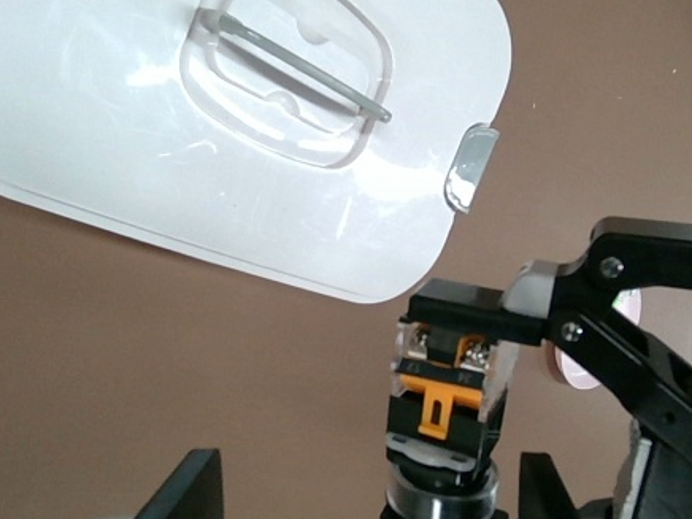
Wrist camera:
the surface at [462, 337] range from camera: 19.5 centimeters.
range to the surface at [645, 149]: 79.8 centimeters.
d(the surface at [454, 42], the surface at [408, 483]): 29.2 centimeters.
